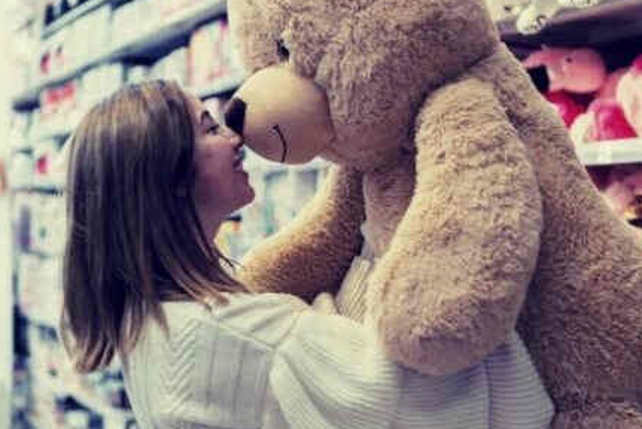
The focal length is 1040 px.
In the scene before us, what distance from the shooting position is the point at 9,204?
5.21 metres

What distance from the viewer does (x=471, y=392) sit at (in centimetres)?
113

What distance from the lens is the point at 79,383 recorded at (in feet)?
15.1

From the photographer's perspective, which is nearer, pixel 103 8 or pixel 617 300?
pixel 617 300

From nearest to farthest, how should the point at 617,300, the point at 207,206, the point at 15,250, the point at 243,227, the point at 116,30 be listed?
the point at 617,300 < the point at 207,206 < the point at 243,227 < the point at 116,30 < the point at 15,250

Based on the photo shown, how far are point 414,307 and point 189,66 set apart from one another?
2.56m

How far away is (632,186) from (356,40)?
3.58 ft

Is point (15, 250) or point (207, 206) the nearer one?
point (207, 206)

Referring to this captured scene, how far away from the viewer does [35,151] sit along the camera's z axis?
5.46 meters

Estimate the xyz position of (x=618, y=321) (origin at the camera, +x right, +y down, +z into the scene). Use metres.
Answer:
(0.32, 0.12, 1.13)

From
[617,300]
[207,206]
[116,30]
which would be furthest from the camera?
[116,30]

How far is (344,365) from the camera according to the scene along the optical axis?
1.16 meters

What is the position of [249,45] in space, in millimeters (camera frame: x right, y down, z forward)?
(-88, -207, 1270)

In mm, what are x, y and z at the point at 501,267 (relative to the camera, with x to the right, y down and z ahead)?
(180, 53, 1038)

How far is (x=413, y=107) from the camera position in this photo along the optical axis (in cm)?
116

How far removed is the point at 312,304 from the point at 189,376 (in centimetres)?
26

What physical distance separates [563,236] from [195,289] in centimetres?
45

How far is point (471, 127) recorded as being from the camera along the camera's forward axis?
1099 millimetres

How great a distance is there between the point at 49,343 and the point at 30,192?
863mm

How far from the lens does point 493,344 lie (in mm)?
1053

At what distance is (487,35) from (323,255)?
0.41 meters

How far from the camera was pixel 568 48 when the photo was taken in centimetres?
225

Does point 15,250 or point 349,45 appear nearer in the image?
point 349,45
